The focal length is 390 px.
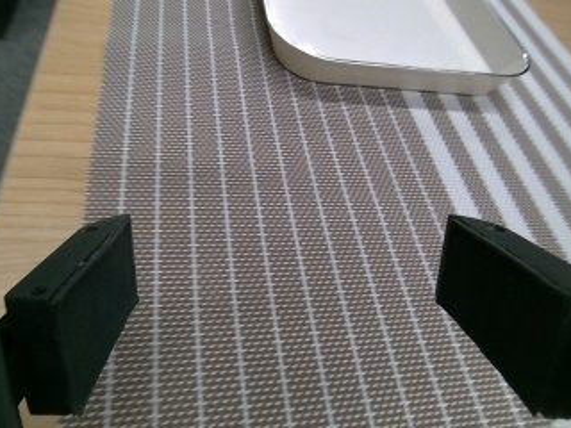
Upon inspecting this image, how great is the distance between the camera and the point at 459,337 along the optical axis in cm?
14.3

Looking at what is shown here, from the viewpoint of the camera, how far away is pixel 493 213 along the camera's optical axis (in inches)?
7.09

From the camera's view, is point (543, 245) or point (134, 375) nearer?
point (134, 375)

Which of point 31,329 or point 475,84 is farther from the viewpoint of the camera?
point 475,84

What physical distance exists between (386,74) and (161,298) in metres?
0.15

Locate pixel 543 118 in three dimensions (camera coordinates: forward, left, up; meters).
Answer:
(0.233, -0.146, 0.055)

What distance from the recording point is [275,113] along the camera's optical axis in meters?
0.18

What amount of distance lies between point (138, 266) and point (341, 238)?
3.00 inches

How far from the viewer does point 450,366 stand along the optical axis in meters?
0.14

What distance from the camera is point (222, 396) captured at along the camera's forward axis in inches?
4.42

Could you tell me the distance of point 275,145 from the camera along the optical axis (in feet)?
0.56

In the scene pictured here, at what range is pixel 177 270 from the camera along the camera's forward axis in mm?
129

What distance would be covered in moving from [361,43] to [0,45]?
1.23m

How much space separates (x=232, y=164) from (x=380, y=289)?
0.247 feet

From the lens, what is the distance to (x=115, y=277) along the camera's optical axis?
79 millimetres

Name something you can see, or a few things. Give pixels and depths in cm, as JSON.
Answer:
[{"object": "white tray", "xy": [393, 41], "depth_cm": 23.8}]

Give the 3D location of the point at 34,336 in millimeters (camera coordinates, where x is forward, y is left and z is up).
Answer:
(59, 40, -20)
